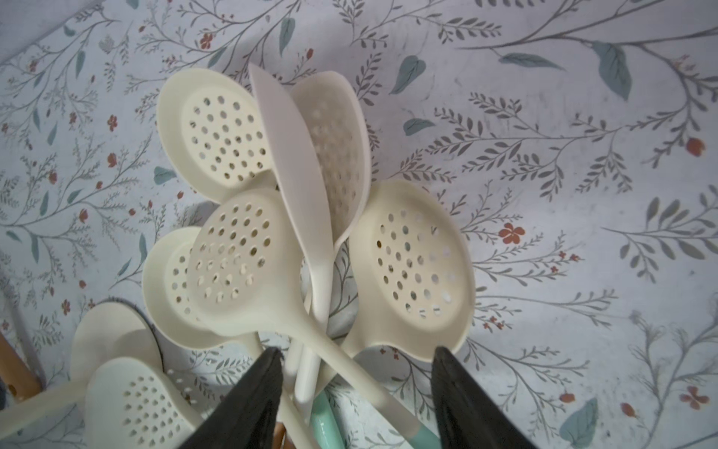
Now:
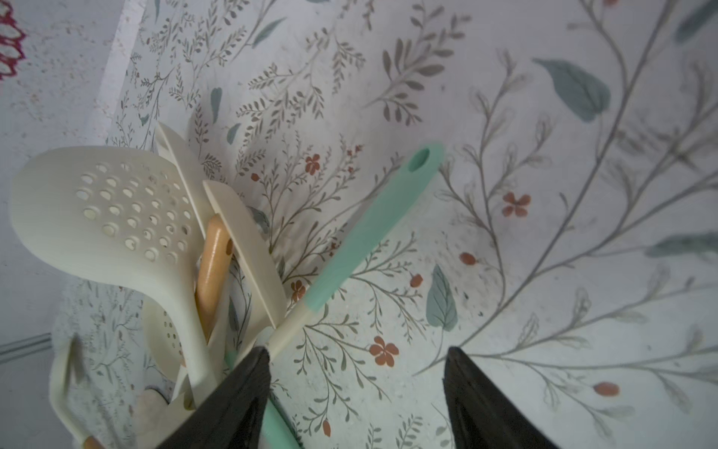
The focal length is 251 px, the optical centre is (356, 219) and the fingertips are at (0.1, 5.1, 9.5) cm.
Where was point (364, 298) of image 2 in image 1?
[502, 381]
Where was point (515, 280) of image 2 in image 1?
[658, 446]
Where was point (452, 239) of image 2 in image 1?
[623, 388]
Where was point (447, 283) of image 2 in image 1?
[597, 415]
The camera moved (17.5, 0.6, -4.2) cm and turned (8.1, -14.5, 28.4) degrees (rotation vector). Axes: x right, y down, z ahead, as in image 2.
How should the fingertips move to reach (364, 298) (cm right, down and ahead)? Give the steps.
Same point in image 1: (502, 381)
Lens distortion: small
Without the rotation = (502, 381) rotated by (-8.1, 14.5, -28.4) degrees = (728, 343)
Shift in x = 728 - 364 = 364 px
Pixels from centre = 728 - 356 = 372 px
Depth = (focal length * move right - pixels from centre * move ahead) / shift = (251 * 17.5 - 372 * (-4.2)) / 364 = (4392.5 - (-1562.4)) / 364 = 5954.9 / 364 = 16.4 cm
Right of the camera ~ 0.5 cm
Down from the camera ~ 4.8 cm
From the fingertips = (right, down, depth) - fingertips = (0.5, 4.8, 16.4) - (0.1, 5.1, 9.5) = (0.4, -0.3, 6.9) cm
Would closing now pinch that exact spot? no
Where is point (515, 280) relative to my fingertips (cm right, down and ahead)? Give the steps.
Same point in image 1: (658, 446)
Lens distortion: small
Without the rotation = (658, 446) rotated by (-8.1, 14.5, -28.4) degrees = (1154, 348)
Shift in x = 1154 - 515 = 639 px
Pixels from centre = 1154 - 356 = 798 px
Depth = (focal length * move right - pixels from centre * move ahead) / shift = (251 * 17.5 - 798 * (-4.2)) / 639 = (4392.5 - (-3351.6)) / 639 = 7744.1 / 639 = 12.1 cm
Right of the camera ~ 7.7 cm
Down from the camera ~ 2.7 cm
From the fingertips = (right, down, depth) - fingertips = (7.7, 2.7, 12.1) - (0.1, 5.1, 9.5) = (7.6, -2.4, 2.6) cm
Would closing now pinch that exact spot? no
